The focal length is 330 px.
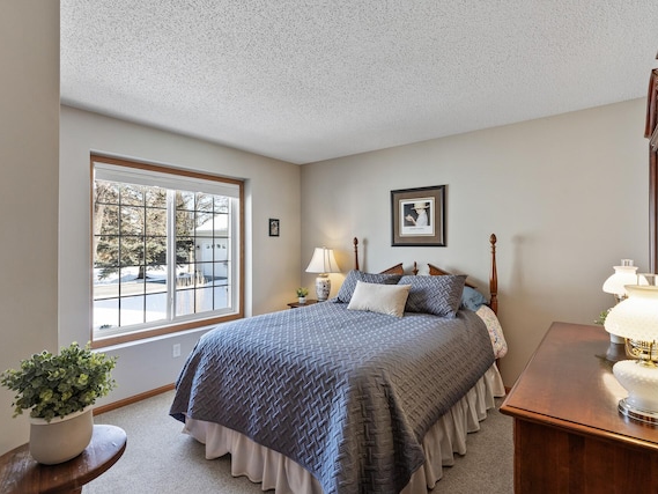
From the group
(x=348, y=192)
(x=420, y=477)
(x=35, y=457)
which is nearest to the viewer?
(x=35, y=457)

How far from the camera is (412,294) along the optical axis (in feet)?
9.81

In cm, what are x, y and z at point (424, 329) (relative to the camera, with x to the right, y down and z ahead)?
(69, 59, 238)

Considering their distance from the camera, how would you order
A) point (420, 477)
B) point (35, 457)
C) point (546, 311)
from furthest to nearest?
1. point (546, 311)
2. point (420, 477)
3. point (35, 457)

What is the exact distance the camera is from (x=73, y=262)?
9.14 ft

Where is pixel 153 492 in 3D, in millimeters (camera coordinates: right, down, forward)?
(-994, 1390, 1925)

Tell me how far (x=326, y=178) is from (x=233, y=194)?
1233mm

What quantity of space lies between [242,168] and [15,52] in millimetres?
2975

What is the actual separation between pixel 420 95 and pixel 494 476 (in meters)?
2.59

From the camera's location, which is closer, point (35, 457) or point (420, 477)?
point (35, 457)

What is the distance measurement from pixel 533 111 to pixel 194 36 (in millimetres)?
2666

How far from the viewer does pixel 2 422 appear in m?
1.09

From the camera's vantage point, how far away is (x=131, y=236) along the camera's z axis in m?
3.27

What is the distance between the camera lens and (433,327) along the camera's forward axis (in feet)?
7.89

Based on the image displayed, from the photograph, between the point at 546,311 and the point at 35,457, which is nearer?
the point at 35,457

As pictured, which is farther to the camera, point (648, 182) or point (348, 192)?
point (348, 192)

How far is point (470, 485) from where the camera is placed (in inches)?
74.4

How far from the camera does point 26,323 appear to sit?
1116mm

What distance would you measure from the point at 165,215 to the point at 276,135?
55.9 inches

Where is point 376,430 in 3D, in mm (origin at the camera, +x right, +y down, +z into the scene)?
(221, 849, 1541)

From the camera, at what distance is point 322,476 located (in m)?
1.56

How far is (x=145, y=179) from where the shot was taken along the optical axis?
3.34m

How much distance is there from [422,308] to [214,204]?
262cm
